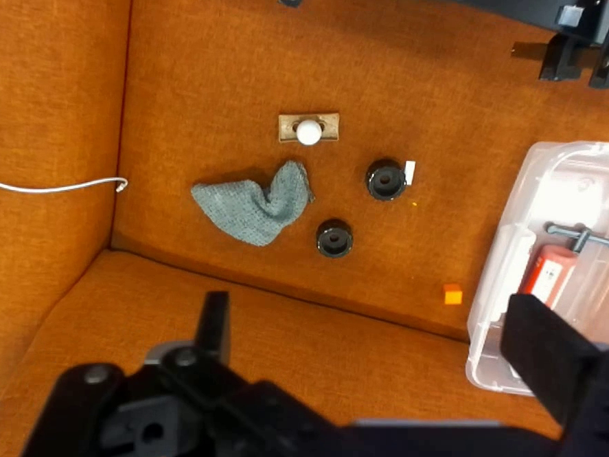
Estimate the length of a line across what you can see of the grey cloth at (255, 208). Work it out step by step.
Real span ≈ 16.5 cm
Opposite edges: (211, 220), (312, 194)
Span in pixels = sqrt((312 - 211)^2 + (220 - 194)^2) = 104 px
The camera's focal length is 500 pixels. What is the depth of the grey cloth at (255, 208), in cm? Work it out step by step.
Depth = focal length * real span / span in pixels = 500 * 16.5 / 104 = 79.3 cm
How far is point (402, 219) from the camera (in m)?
0.822
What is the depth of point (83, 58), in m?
0.647
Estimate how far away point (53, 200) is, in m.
0.715
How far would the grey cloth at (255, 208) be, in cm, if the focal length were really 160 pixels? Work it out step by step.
Depth = focal length * real span / span in pixels = 160 * 16.5 / 104 = 25.4 cm
